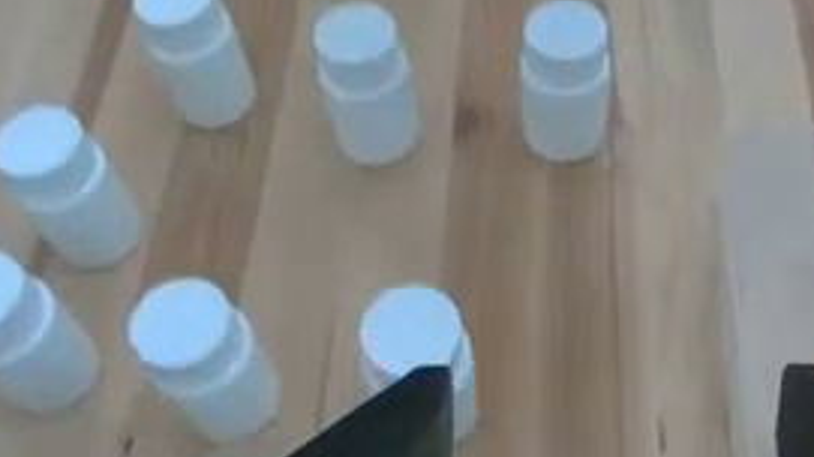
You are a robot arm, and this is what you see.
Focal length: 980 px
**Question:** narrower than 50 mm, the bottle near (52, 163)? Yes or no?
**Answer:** yes

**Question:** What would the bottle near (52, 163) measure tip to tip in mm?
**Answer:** 75 mm

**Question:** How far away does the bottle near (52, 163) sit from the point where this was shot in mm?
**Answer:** 381 mm

